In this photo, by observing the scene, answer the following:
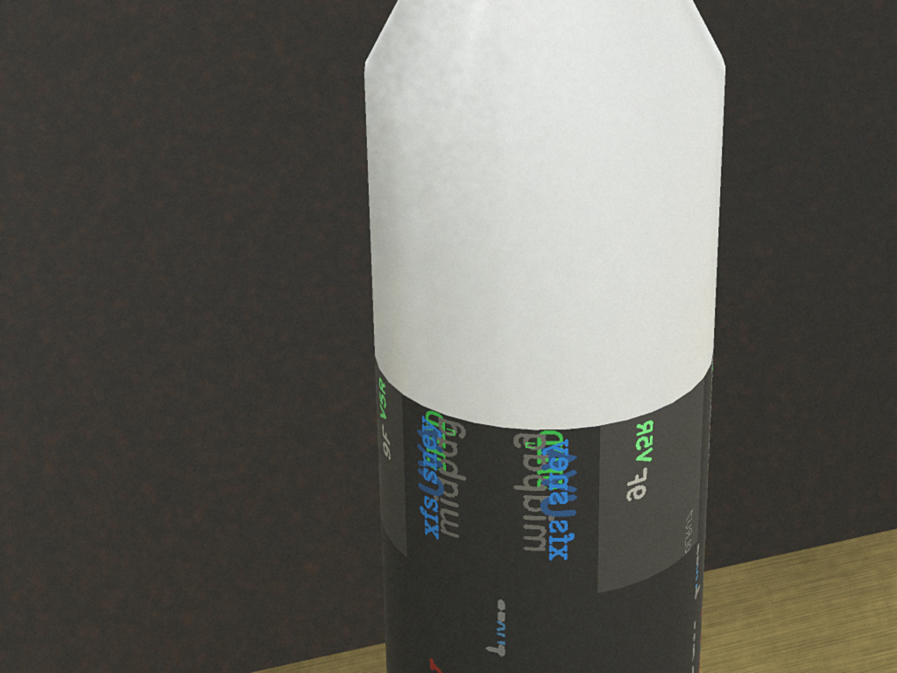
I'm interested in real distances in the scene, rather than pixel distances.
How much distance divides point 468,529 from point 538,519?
19 mm

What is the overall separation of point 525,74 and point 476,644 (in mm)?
156

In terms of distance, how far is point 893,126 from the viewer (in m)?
1.12

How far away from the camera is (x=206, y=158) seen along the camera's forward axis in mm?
993

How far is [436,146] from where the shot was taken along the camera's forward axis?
504 mm

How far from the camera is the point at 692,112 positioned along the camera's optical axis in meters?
0.51

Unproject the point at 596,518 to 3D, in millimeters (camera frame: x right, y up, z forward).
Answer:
(37, -45, 542)

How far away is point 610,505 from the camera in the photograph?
1.777 ft

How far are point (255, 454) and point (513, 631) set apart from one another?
526mm

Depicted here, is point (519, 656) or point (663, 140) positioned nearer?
point (663, 140)

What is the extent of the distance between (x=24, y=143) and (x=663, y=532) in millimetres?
490

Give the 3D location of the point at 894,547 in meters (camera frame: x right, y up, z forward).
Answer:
(0.156, -0.074, 0.761)

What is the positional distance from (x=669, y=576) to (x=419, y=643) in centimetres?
6.9

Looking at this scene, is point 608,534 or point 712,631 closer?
point 608,534

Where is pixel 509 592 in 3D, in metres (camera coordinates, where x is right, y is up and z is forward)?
(0.015, -0.065, 0.552)

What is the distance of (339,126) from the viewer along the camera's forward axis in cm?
100.9

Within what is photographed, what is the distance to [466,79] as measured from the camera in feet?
1.63

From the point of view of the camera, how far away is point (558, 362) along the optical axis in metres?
0.52

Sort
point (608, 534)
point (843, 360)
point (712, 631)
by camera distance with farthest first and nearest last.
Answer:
point (843, 360) → point (712, 631) → point (608, 534)

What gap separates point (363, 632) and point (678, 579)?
589 mm

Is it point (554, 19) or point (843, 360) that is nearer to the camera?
point (554, 19)

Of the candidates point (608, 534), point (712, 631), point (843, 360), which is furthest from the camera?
point (843, 360)

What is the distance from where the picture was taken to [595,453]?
53.3cm
